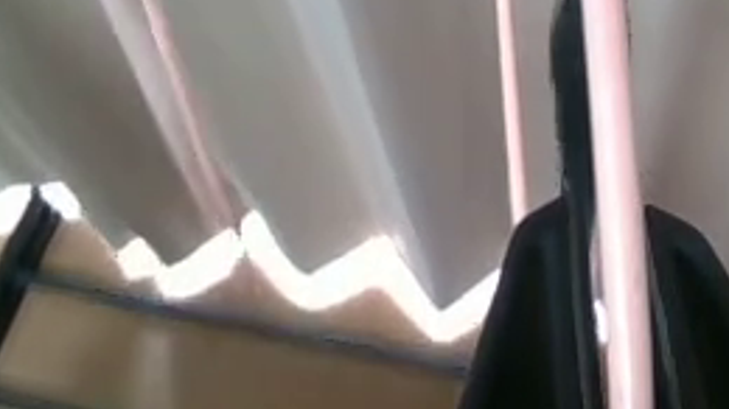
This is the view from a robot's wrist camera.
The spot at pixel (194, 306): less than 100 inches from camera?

yes

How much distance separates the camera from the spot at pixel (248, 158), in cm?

97.6 centimetres

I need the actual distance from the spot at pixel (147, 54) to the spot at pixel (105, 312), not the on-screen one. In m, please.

0.538 metres

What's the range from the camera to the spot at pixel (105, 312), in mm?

1273 millimetres

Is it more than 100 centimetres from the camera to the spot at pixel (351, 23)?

no

